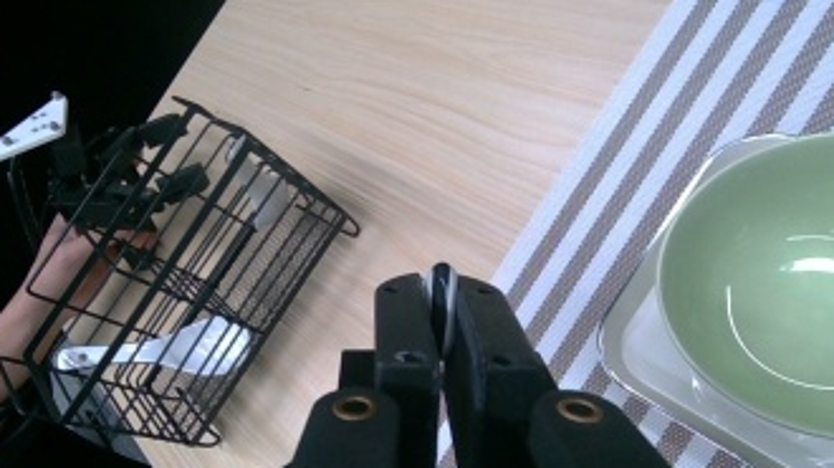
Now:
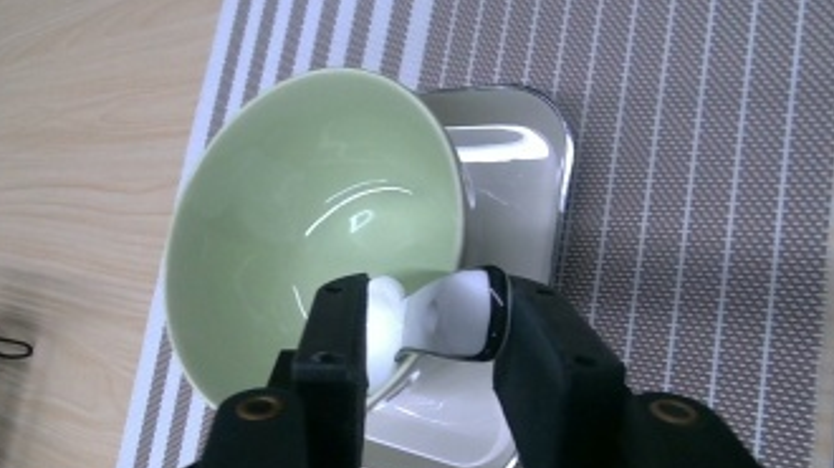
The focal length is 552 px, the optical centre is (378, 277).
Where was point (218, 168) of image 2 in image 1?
[742, 174]
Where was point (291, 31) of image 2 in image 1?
[756, 54]
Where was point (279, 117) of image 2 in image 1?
[831, 154]
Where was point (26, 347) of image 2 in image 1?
[355, 228]
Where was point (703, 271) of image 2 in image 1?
out of view
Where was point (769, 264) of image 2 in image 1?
out of view
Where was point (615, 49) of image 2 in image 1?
out of view
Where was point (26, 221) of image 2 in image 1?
[376, 118]
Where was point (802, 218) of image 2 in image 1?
out of view
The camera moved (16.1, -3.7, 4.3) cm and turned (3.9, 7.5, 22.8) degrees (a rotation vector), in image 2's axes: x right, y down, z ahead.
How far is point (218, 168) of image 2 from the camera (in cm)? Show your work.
In image 1: (742, 174)
Lens distortion: small
Without the rotation = (742, 174) rotated by (-3.9, -7.5, -22.8) degrees = (589, 109)
Disparity in x = 589 − 218 = 371 px
Pixels from centre = 589 − 378 = 211 px
Depth = (focal length × move right − pixels from centre × move ahead) ÷ disparity = (552 × 16.1 − 211 × 4.3) ÷ 371 = (8887.2 − 907.3) ÷ 371 = 7979.9 ÷ 371 = 21.5 cm
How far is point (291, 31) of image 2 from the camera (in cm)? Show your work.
In image 1: (756, 54)
Lens distortion: small
Without the rotation = (756, 54) rotated by (-3.9, -7.5, -22.8) degrees = (555, 6)
Disparity in x = 555 − 291 = 264 px
Pixels from centre = 555 − 378 = 177 px
Depth = (focal length × move right − pixels from centre × move ahead) ÷ disparity = (552 × 16.1 − 177 × 4.3) ÷ 264 = (8887.2 − 761.1) ÷ 264 = 8126.1 ÷ 264 = 30.8 cm
